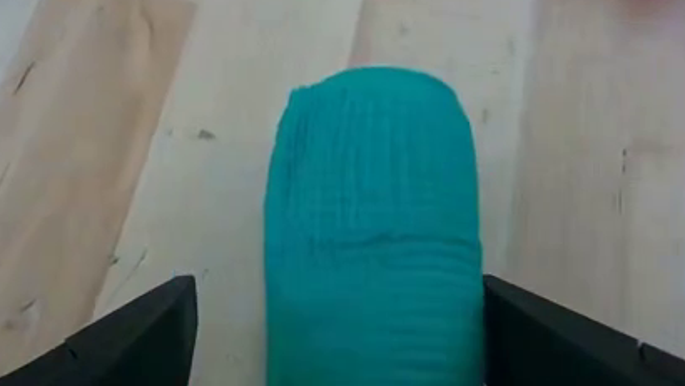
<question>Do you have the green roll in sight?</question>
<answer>yes</answer>
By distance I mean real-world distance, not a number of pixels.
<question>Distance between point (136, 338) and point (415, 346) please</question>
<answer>~4.5cm</answer>
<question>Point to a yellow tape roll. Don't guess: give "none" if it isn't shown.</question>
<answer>none</answer>
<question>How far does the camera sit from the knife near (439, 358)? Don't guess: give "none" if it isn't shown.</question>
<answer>none</answer>
